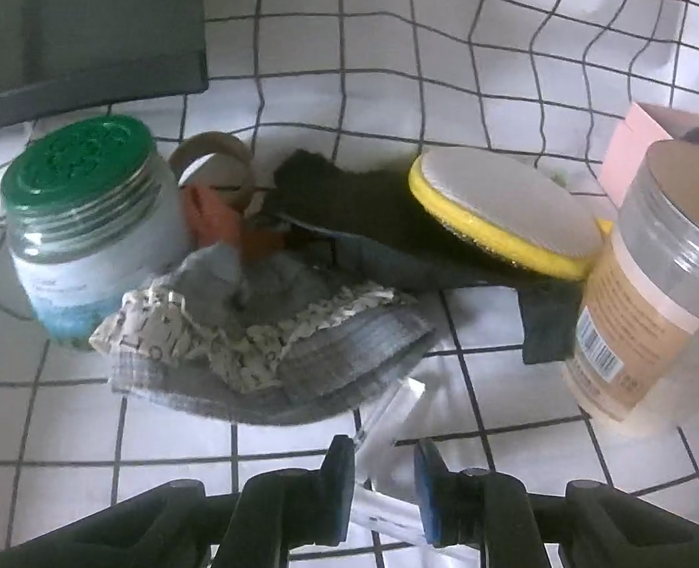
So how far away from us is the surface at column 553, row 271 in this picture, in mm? 205
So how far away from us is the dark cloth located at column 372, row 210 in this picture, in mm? 221
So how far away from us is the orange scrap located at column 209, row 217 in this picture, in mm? 197
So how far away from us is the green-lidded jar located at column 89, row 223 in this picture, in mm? 156
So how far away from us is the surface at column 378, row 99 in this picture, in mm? 269
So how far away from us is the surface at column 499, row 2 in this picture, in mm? 273
